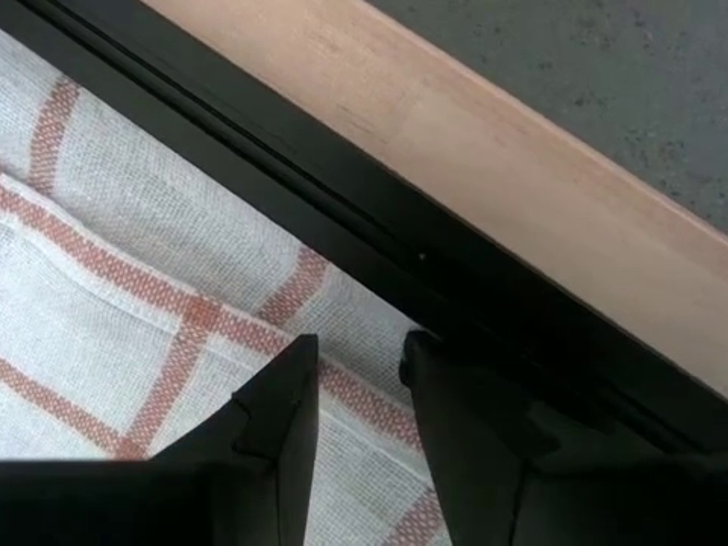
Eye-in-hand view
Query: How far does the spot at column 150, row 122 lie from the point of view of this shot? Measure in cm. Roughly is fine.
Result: 10 cm.
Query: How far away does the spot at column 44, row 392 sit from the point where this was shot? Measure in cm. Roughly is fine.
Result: 12 cm.
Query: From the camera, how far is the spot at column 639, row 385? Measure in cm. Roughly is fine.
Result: 10 cm.
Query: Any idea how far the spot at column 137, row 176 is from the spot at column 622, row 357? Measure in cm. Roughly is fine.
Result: 11 cm.
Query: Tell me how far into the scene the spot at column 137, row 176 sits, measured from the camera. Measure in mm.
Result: 105 mm.
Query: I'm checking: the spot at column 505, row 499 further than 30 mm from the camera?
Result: Yes.
